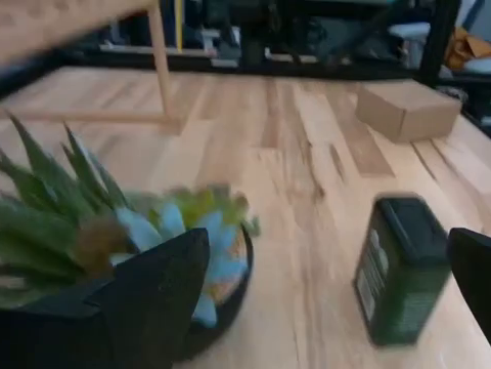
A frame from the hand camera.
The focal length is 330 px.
**Question:** If the photo were rotated a quarter turn clockwise, would the dark tin at 401,271 end up nearer the bottom or top?
**Answer:** bottom

**Question:** Compared with the right side of the image, does the left side show less or more of the potted green plant?
**Answer:** more

**Question:** To line up the gripper with the potted green plant, which way, left or right, should the gripper be moved in the camera's view?
**Answer:** left

